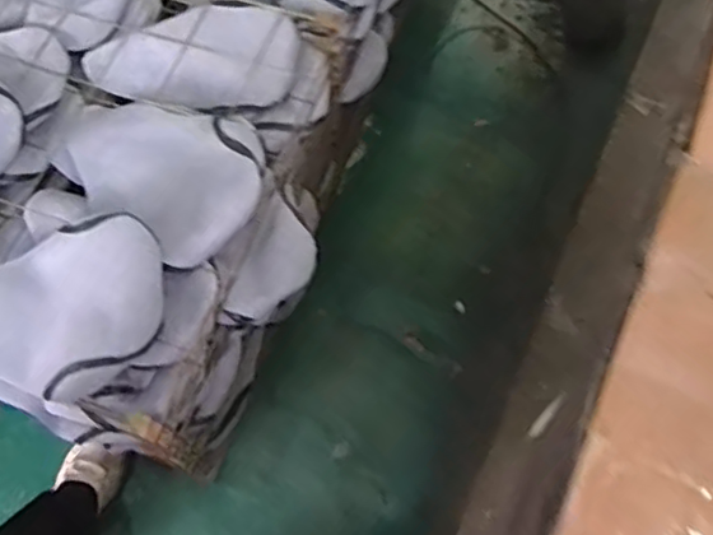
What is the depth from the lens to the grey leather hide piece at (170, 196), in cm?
94.5
